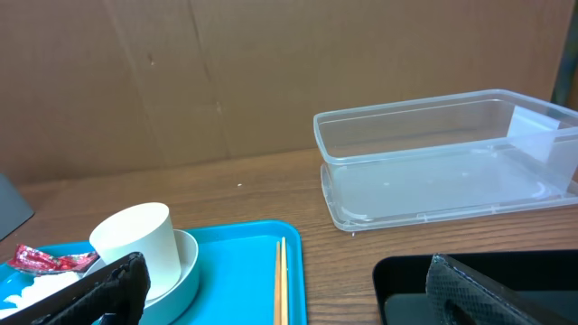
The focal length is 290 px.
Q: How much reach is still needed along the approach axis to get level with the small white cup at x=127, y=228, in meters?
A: 0.182 meters
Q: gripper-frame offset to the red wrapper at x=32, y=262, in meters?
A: Left: 0.322 meters; down: 0.198 meters; forward: 0.207 meters
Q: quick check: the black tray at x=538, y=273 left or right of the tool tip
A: Right
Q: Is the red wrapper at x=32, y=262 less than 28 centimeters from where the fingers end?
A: Nope
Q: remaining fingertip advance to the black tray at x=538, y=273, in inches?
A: 4.8 inches
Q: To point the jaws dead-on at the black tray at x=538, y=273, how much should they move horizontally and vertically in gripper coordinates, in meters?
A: Right: 0.221 meters; down: 0.125 meters
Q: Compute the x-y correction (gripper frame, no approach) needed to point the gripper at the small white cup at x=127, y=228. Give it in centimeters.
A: Left: 17.2 centimeters; down: 12.5 centimeters
